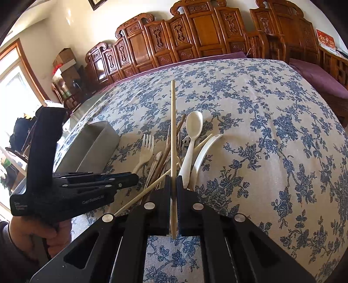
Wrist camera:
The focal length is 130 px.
<question>Check whether point column 154, row 146 lies at a greater depth than point column 157, row 75. Return a boolean.</question>
<answer>false</answer>
<question>Give me the range from the camera to point column 247, row 168. Measure in mm. Digits only.</question>
<answer>158</answer>
<question>Give me the depth of point column 221, row 212. Measure in mm. Digits only.</question>
<answer>135</answer>
<question>Depth order question: does point column 173, row 64 come after point column 227, row 94 going away from the camera? Return a boolean.</question>
<answer>true</answer>
<question>Checking: how far is point column 221, row 212 from point column 157, row 75 in mm? Digits only.</question>
<answer>609</answer>
<question>Can you estimate how far point column 221, row 104 is from point column 154, row 146 in mm? Digits only.</question>
<answer>164</answer>
<question>How far away does point column 221, row 104 sit from the point where this was shot in mm? Digits only.</question>
<answer>262</answer>
